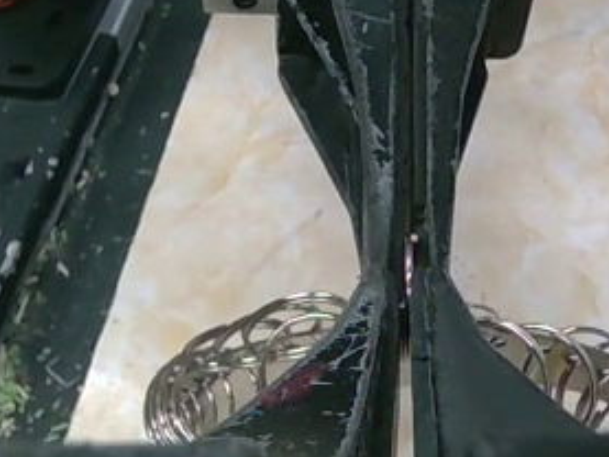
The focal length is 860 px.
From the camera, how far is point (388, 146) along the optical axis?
15.1 cm

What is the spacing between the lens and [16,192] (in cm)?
36.7

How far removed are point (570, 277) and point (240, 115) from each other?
6.38 inches

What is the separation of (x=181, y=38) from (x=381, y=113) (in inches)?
12.42

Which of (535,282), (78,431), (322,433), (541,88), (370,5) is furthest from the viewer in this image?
(541,88)

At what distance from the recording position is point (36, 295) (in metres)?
0.358

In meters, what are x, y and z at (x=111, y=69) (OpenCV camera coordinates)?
(-0.091, -0.077, 0.425)

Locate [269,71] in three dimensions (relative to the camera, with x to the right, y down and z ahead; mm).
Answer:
(-16, -74, 408)

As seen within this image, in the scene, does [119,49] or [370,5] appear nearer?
[370,5]

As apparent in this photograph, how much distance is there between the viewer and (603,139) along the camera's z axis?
37.3 centimetres

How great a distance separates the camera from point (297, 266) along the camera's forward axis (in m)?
0.340

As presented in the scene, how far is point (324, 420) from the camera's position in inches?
3.49

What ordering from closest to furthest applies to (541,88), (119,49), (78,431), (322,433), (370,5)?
1. (322,433)
2. (370,5)
3. (78,431)
4. (541,88)
5. (119,49)

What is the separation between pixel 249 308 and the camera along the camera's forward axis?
330mm

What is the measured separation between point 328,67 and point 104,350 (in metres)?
0.177

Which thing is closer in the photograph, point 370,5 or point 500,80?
point 370,5

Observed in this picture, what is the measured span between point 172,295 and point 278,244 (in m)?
0.044

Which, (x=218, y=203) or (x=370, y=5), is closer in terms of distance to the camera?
(x=370, y=5)

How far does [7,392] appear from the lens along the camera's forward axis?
0.332 metres

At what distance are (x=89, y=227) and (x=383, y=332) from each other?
0.915ft

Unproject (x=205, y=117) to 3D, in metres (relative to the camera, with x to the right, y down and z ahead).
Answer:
(-0.043, -0.050, 0.392)

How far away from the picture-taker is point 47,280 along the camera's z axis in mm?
362

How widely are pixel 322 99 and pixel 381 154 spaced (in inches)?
1.93
